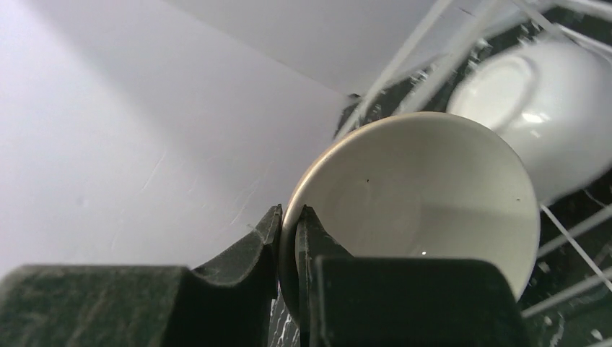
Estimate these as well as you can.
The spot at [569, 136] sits 6.7 inches from the camera.
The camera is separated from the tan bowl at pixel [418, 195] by 6.5 inches.
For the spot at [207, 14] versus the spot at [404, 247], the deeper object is the spot at [207, 14].
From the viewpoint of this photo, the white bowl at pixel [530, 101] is 7.0 inches away.
